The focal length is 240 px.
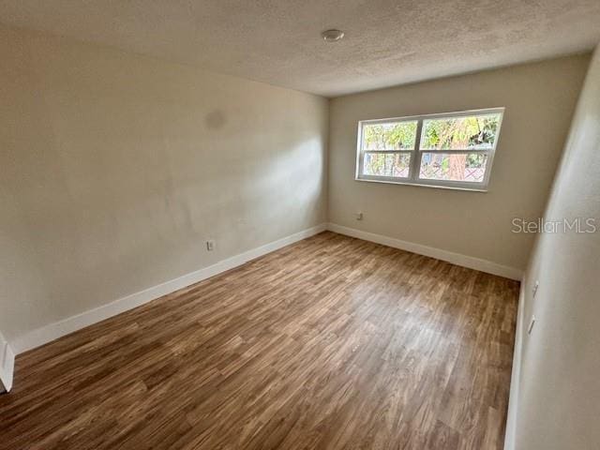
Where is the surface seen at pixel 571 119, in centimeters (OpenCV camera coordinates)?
(251, -98, 224)

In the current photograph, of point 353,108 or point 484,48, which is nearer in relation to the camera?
point 484,48

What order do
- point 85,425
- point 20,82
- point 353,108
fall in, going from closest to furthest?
point 85,425
point 20,82
point 353,108

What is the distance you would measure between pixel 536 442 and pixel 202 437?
1483mm

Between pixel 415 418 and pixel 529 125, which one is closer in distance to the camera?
pixel 415 418

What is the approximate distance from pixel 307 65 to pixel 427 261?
2.83 meters

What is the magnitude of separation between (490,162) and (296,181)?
248 centimetres

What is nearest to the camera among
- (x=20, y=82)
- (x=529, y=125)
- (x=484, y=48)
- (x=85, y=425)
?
(x=85, y=425)

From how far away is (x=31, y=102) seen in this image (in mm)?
1714

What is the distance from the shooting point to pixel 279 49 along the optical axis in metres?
2.02

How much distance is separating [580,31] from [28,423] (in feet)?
14.4

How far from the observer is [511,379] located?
1.60m

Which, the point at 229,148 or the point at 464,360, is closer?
the point at 464,360

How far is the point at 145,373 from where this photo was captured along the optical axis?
169cm

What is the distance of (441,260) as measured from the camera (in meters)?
3.32

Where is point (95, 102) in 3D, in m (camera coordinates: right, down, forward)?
(-1.66, -0.99, 1.96)

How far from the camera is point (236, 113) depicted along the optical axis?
2.87 meters

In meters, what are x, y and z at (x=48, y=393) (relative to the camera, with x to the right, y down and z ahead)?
(-1.63, 1.09, 1.57)

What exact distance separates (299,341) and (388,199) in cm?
261

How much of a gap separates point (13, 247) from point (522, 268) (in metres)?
4.76

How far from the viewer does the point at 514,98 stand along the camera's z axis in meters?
2.52

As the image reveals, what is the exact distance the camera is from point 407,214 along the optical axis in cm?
356

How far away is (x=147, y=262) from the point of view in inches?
96.2
